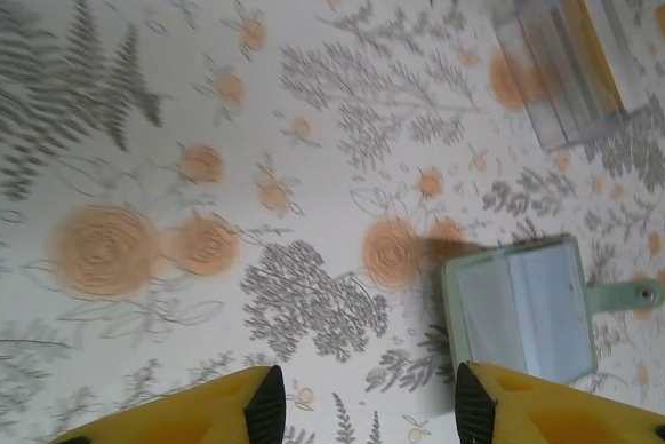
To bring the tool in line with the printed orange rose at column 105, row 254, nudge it left.
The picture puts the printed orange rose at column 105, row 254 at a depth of 19.0 centimeters.
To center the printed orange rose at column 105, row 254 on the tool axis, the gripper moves 11.3 centimeters left and 2.4 centimeters down.
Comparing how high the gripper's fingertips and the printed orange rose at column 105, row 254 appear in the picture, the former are lower.
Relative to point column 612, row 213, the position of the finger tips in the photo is lower.
